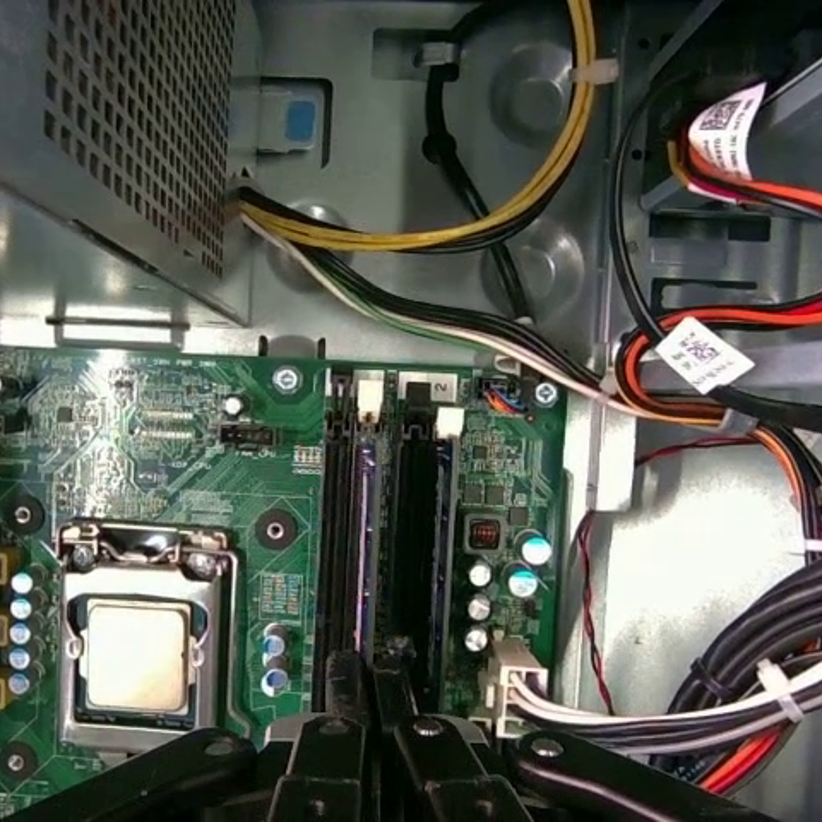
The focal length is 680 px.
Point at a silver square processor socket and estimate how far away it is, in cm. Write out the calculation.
Pixel: (137, 641)
Edges: (134, 711), (137, 601)
Apparent span = sqrt((137 - 134)^2 + (711 - 601)^2) = 110 px
Physical span ≈ 3.2 cm
Depth = focal length * physical span / apparent span = 680 * 3.2 / 110 = 19.8 cm
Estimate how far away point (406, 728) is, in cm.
10.6
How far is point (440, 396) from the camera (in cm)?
19.4
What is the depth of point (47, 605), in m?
0.199
